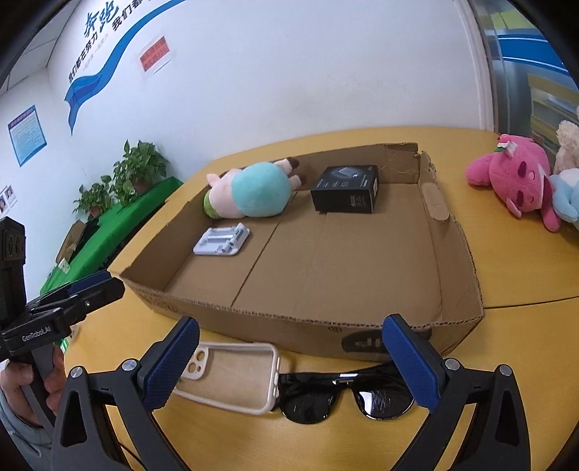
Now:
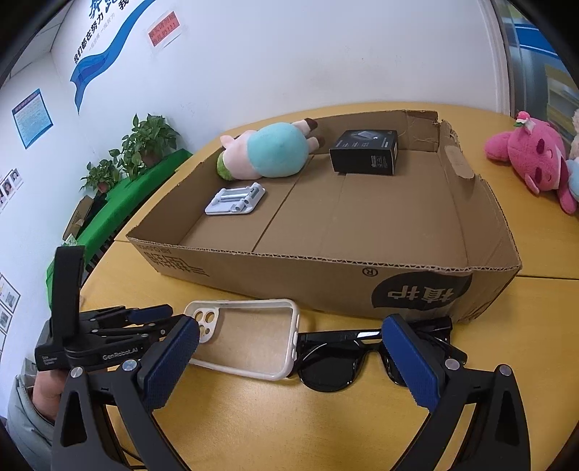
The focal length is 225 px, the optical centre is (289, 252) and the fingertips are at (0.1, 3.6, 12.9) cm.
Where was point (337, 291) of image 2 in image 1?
[310, 340]
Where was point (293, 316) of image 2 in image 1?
[273, 359]
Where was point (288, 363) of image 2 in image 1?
[270, 400]
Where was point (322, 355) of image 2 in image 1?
[302, 391]
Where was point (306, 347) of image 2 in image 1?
[287, 385]
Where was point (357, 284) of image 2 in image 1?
[327, 336]
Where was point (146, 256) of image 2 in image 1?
[139, 296]
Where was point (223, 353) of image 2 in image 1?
[212, 389]
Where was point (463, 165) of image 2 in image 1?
[439, 205]
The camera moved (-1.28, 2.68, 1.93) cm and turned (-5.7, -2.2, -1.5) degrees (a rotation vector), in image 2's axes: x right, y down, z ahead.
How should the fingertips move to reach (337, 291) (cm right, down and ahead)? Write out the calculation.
In image 1: (310, 340)
Lens distortion: too large to triangulate
Estimated depth ≈ 16.2 cm
Right of the camera = (x - centre x) · depth / focal length = (337 - 289) · 16.2 / 225 = 3.5 cm
Down from the camera = (y - centre y) · depth / focal length = (291 - 252) · 16.2 / 225 = 2.8 cm
Offset = (right, down, depth) - fingertips = (3.5, 2.8, 16.2) - (0.1, 3.6, 12.9) = (3.4, -0.8, 3.3) cm
Between the fingers? no
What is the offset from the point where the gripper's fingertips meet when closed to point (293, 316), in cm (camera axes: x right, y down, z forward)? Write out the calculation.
In image 1: (273, 359)
Lens distortion: too large to triangulate
Estimated depth ≈ 19.2 cm
Right of the camera = (x - centre x) · depth / focal length = (293 - 289) · 19.2 / 225 = 0.3 cm
Down from the camera = (y - centre y) · depth / focal length = (316 - 252) · 19.2 / 225 = 5.5 cm
Offset = (right, down, depth) - fingertips = (0.3, 5.5, 19.2) - (0.1, 3.6, 12.9) = (0.2, 1.9, 6.3) cm
Between the fingers? no
